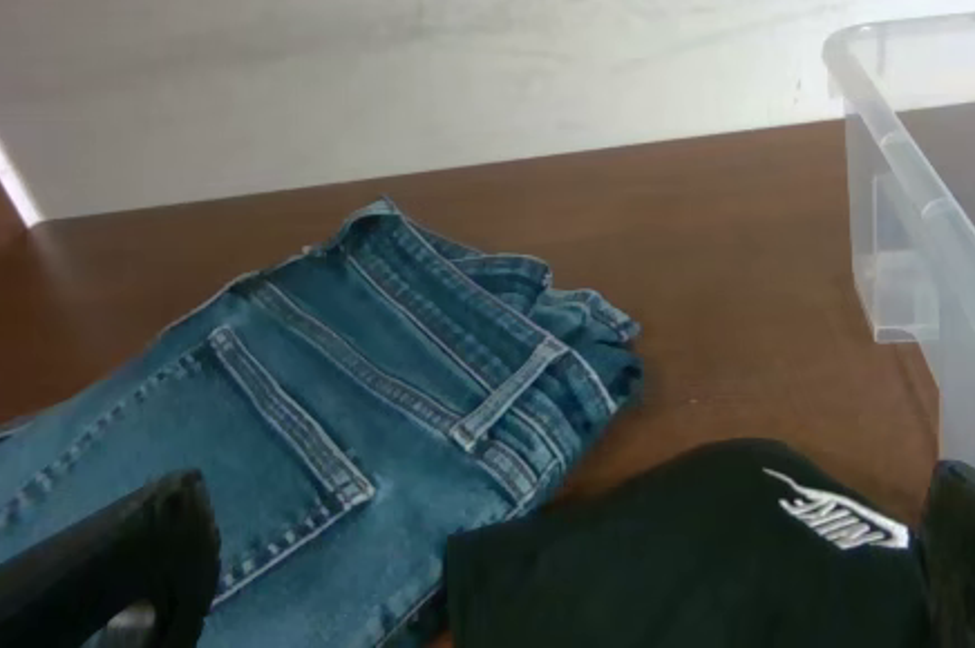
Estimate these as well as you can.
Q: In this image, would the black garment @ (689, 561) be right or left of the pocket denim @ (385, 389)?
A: right
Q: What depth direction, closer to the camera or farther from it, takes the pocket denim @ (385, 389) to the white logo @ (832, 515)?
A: closer
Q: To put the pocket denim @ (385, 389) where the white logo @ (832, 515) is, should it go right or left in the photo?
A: right
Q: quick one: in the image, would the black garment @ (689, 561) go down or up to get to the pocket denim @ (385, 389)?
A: up
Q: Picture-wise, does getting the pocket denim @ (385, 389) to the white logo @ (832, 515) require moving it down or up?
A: down
